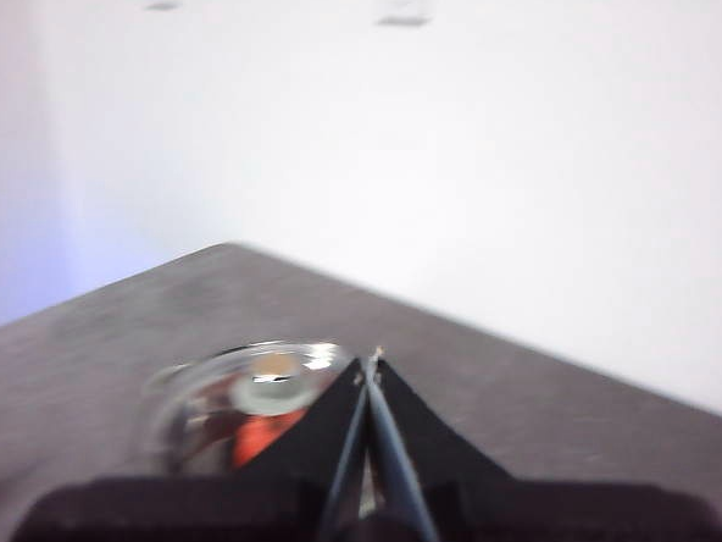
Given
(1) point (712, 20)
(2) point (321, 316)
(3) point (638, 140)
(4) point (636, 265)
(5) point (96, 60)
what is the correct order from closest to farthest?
1. (1) point (712, 20)
2. (3) point (638, 140)
3. (4) point (636, 265)
4. (2) point (321, 316)
5. (5) point (96, 60)

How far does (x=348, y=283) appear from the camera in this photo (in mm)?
1054

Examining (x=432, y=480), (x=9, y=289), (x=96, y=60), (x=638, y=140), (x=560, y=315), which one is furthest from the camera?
(x=9, y=289)

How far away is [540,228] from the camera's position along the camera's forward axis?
0.827 metres

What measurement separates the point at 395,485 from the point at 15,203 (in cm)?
173.8

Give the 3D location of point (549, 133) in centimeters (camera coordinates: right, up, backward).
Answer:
(26.4, 19.3, -76.8)

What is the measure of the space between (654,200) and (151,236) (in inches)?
43.87

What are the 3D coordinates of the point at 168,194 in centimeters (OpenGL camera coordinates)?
(-44.5, 17.7, -128.3)

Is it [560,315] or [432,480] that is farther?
[560,315]

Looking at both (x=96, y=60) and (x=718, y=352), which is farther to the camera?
(x=96, y=60)

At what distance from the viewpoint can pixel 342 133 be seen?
3.165ft

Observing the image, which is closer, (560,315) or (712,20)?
(712,20)

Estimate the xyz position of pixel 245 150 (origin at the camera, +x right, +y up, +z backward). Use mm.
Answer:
(-231, 242, -1105)

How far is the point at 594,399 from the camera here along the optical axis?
0.766 meters

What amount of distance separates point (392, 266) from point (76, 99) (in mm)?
910

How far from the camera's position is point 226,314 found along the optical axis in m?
0.931

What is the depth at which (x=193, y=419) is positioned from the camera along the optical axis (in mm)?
564

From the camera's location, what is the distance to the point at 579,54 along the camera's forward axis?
70.9 cm

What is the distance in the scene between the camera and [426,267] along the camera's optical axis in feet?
3.182

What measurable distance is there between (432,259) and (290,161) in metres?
0.335

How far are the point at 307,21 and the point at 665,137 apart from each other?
58.0cm

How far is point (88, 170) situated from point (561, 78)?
1.192 metres

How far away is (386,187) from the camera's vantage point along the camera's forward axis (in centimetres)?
95.6
